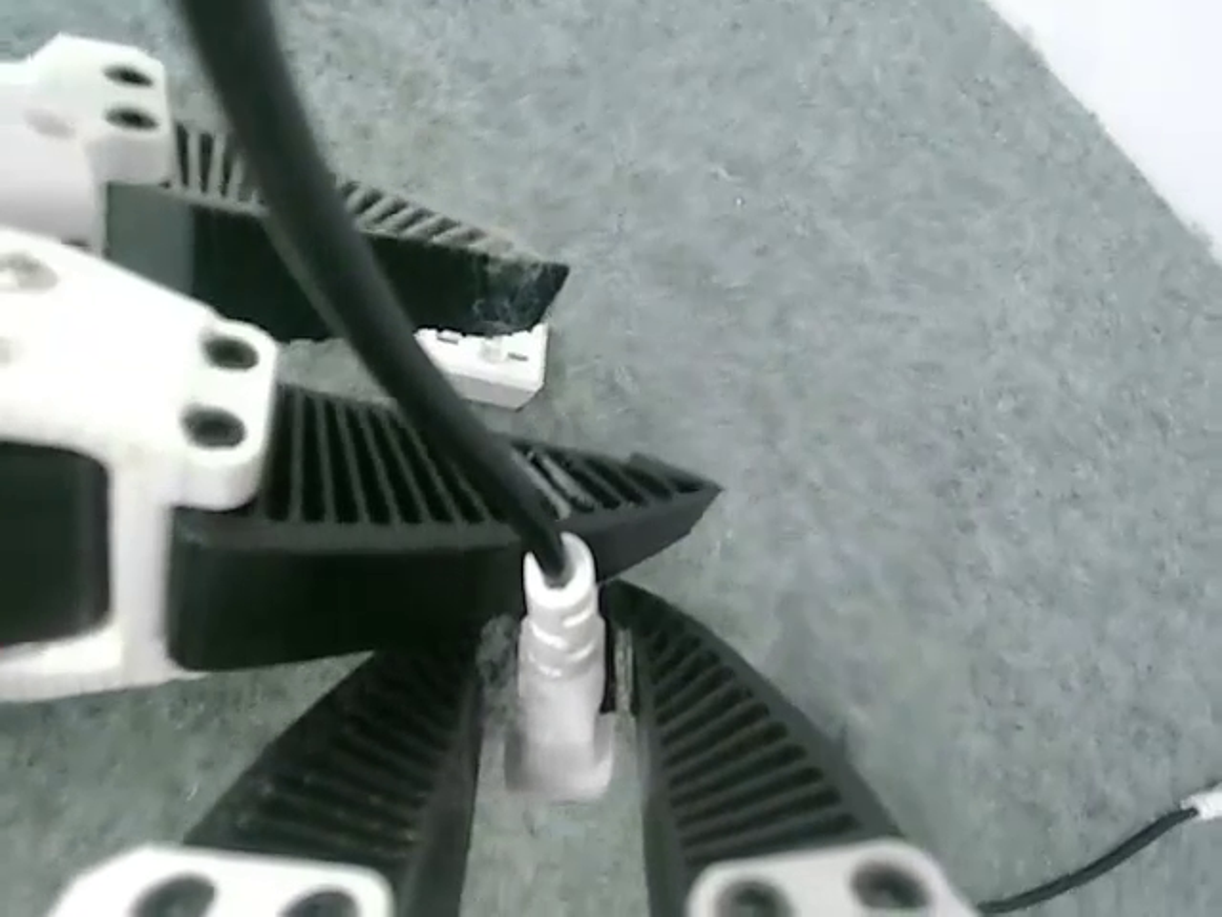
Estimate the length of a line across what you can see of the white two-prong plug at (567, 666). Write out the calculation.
Real size ≈ 1.2 cm
Edges: (518, 666), (606, 666)
Size in pixels = 606 - 518 = 88 px
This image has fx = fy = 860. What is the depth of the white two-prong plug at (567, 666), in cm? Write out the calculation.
Distance = focal length · real size / size in pixels = 860 · 1.2 / 88 = 11.7 cm
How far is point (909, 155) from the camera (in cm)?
35.0
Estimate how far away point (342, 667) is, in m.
0.24
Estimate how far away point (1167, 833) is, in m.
0.30
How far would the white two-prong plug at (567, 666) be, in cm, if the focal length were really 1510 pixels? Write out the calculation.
Distance = focal length · real size / size in pixels = 1510 · 1.2 / 88 = 20.6 cm
